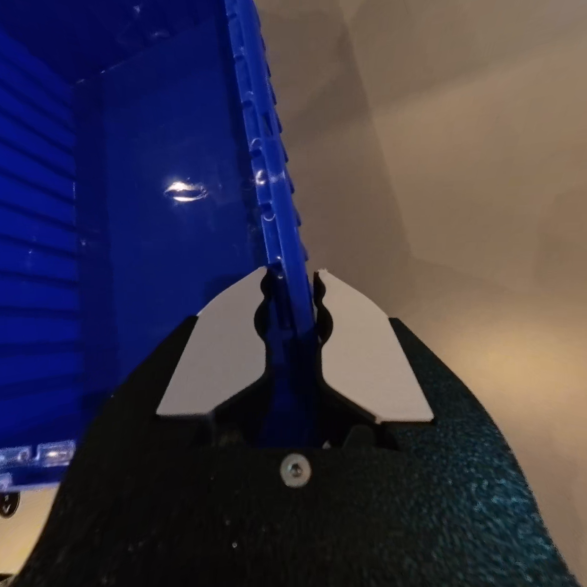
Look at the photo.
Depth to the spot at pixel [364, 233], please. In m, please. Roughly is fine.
about 0.21 m
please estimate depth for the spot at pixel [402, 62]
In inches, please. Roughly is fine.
about 9 in
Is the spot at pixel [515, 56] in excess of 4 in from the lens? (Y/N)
Y
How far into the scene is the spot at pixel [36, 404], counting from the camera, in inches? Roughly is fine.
about 8 in
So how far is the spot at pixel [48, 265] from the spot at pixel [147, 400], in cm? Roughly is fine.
about 25 cm
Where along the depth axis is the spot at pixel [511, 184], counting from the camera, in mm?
about 187 mm
